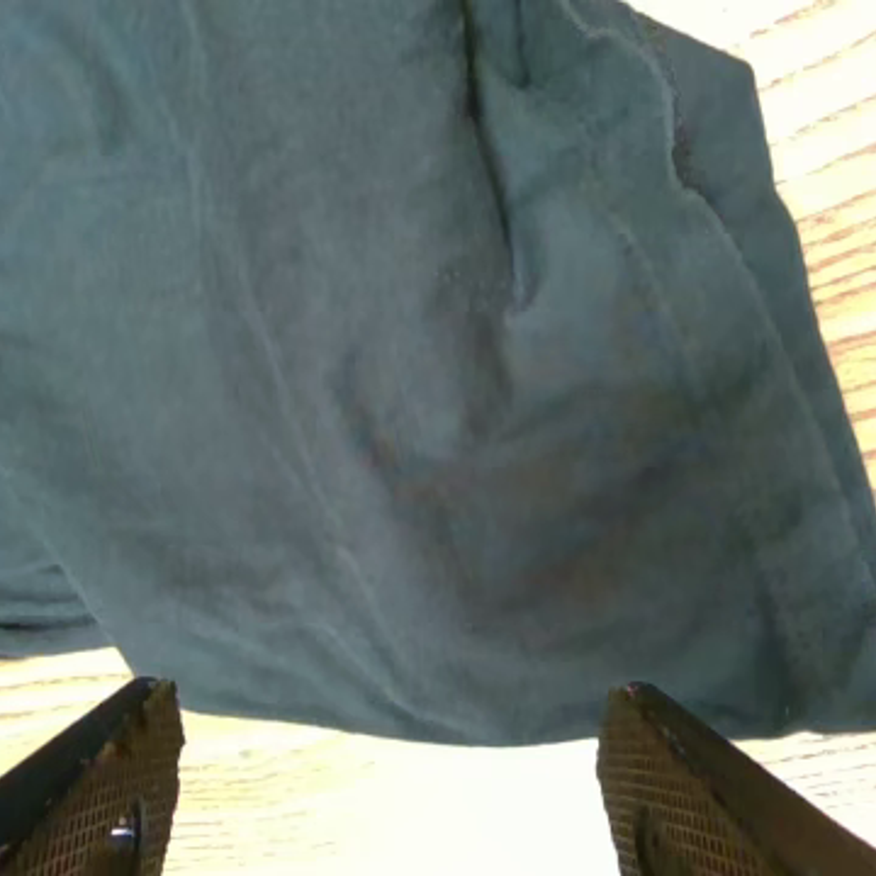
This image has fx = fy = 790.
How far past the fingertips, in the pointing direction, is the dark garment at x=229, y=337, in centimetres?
about 13.5 centimeters
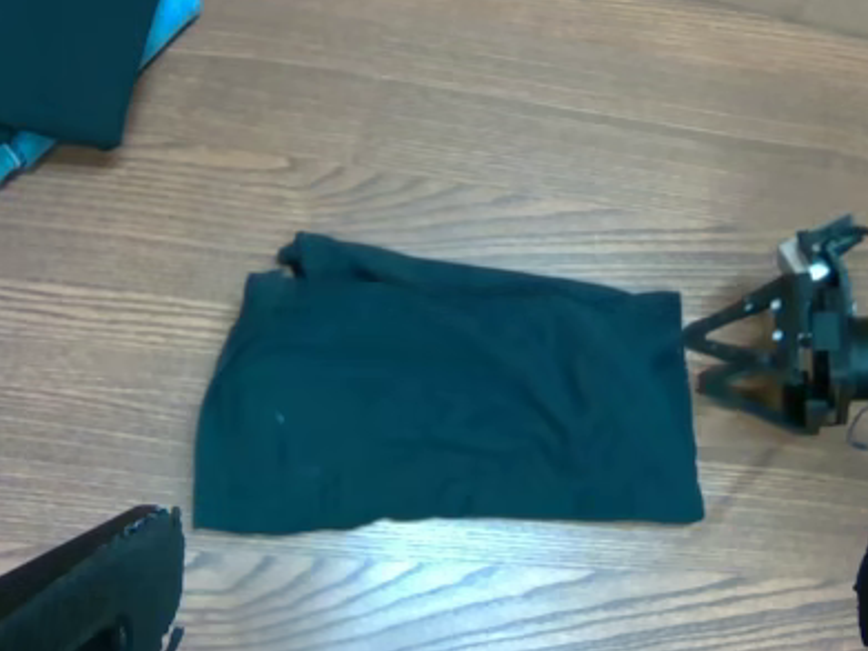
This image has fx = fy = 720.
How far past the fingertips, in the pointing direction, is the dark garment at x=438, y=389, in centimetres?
about 34.8 centimeters
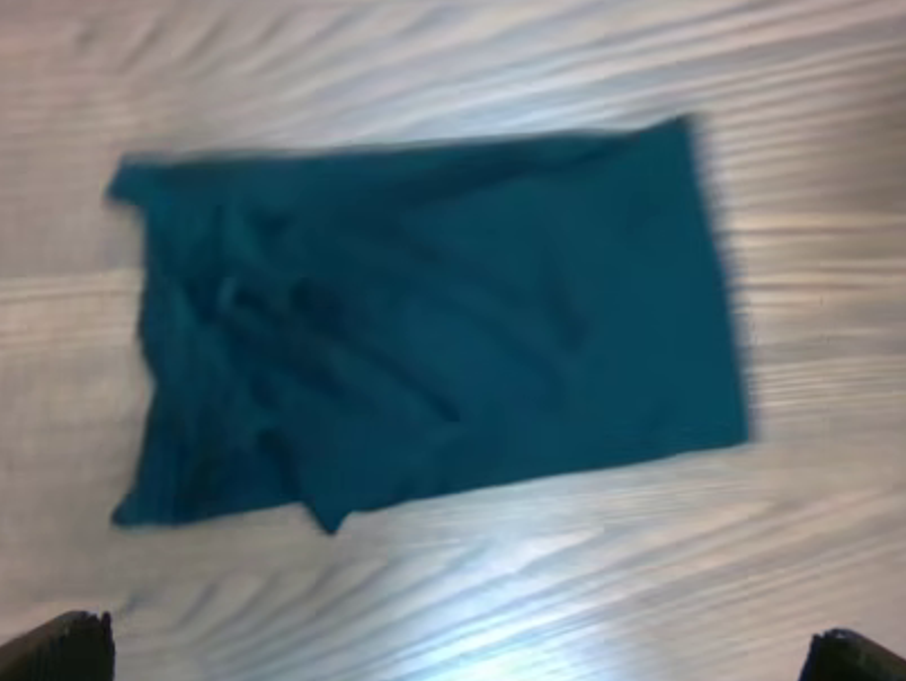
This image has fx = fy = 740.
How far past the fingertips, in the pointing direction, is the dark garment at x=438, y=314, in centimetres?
about 28.6 centimeters
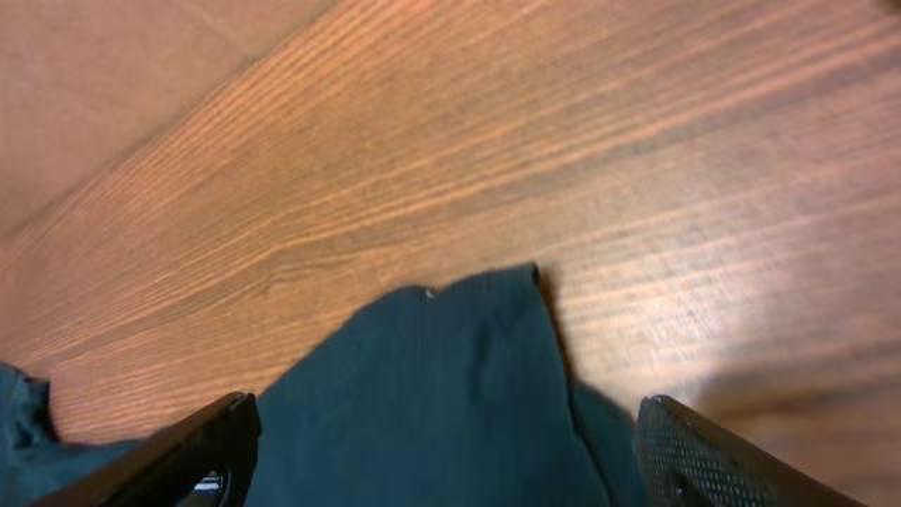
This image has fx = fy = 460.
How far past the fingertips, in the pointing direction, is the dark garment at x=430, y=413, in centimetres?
about 7.4 centimeters
